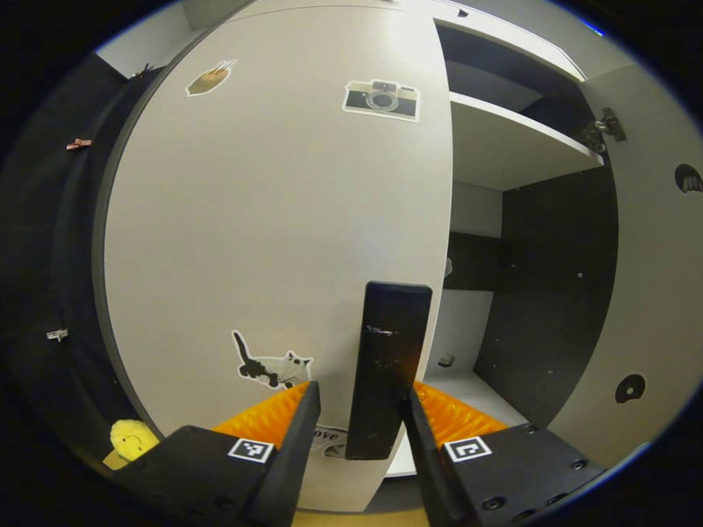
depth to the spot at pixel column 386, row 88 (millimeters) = 129
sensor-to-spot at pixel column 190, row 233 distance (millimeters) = 132
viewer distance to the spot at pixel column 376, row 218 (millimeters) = 137
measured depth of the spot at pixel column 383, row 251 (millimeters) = 139
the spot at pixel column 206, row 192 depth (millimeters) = 130
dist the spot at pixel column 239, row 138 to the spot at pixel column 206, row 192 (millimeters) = 43
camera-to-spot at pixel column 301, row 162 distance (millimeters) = 132
